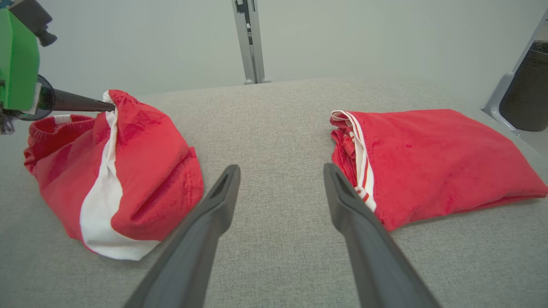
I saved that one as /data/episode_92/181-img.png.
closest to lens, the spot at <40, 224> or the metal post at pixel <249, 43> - the spot at <40, 224>
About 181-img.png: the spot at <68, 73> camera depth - 81.6 cm
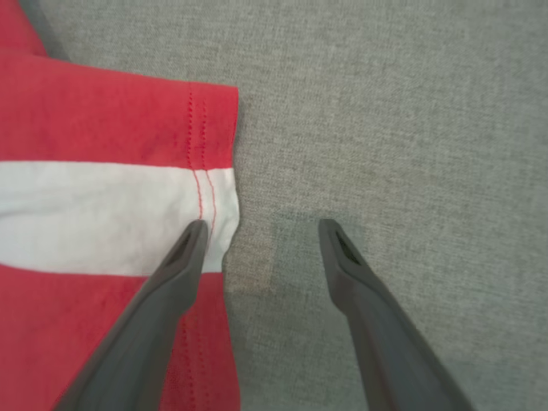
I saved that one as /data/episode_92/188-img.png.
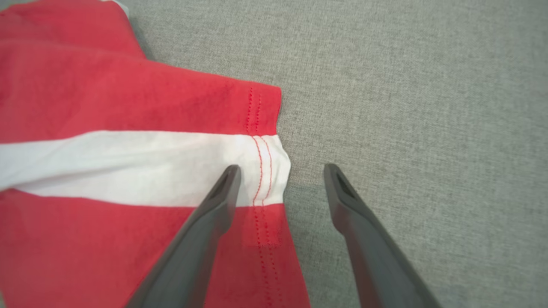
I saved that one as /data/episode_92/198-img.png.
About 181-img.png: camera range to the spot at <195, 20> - 72.2 cm
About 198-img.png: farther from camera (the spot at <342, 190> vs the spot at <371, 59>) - the spot at <371, 59>
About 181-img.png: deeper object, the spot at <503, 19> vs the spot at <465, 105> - the spot at <503, 19>
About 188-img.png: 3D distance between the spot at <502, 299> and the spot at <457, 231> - 3.1 cm
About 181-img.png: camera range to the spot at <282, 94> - 43.0 cm
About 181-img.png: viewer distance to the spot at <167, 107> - 42.5 cm
